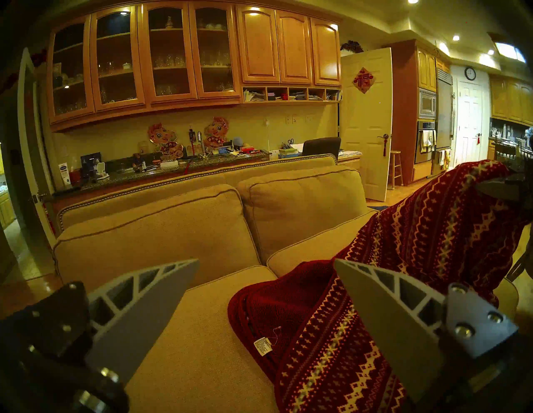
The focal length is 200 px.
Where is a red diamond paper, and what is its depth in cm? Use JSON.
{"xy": [363, 81], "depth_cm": 240.3}
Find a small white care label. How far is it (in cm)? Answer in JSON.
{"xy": [263, 346], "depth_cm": 35.6}
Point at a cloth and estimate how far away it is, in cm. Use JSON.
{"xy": [324, 343], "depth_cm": 35.1}
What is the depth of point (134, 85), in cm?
145.7
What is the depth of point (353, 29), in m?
2.300
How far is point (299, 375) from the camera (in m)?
0.300
